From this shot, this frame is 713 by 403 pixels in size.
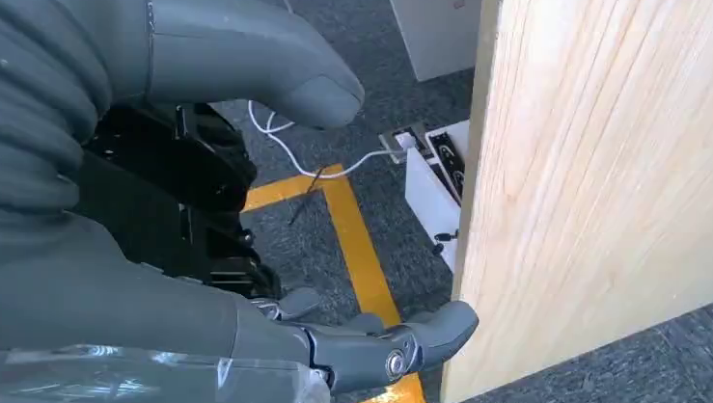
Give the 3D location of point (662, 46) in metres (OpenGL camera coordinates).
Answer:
(0.160, 0.081, -0.213)

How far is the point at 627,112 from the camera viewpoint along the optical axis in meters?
0.24

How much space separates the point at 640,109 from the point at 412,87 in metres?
0.94

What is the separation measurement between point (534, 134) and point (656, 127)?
100 mm

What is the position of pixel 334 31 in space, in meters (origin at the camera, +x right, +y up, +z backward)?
(-0.072, 0.561, -1.378)

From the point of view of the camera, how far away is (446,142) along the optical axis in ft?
2.60

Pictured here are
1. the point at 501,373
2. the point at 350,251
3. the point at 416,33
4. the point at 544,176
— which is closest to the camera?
the point at 544,176

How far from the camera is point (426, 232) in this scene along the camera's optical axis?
83.8 cm

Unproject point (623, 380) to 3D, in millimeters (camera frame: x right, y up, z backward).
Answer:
(406, -272, -617)

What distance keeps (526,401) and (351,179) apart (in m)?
0.55

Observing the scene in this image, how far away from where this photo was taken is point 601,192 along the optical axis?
301mm

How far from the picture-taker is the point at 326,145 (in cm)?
103.0

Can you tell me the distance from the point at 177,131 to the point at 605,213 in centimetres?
37.0

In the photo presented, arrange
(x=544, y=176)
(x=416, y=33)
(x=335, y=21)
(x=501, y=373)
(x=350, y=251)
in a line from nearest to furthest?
1. (x=544, y=176)
2. (x=501, y=373)
3. (x=350, y=251)
4. (x=416, y=33)
5. (x=335, y=21)

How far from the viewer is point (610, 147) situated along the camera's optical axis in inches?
10.35

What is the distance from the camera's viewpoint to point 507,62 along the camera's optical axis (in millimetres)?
189

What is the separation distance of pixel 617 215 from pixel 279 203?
0.70 meters

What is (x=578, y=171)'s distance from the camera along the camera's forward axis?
27.2cm

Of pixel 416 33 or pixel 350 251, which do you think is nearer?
pixel 350 251

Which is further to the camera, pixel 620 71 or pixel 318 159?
pixel 318 159

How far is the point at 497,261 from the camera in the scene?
328 mm

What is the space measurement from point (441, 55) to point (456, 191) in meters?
0.58

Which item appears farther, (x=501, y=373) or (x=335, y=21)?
(x=335, y=21)
